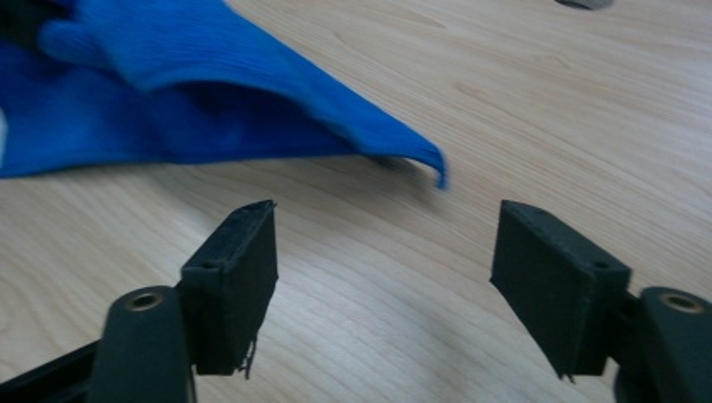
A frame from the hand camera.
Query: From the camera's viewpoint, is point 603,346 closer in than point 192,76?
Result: Yes.
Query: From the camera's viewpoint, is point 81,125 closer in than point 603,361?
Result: No.
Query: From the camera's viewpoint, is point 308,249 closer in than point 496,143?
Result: Yes.
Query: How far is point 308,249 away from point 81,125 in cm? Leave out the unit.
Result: 14
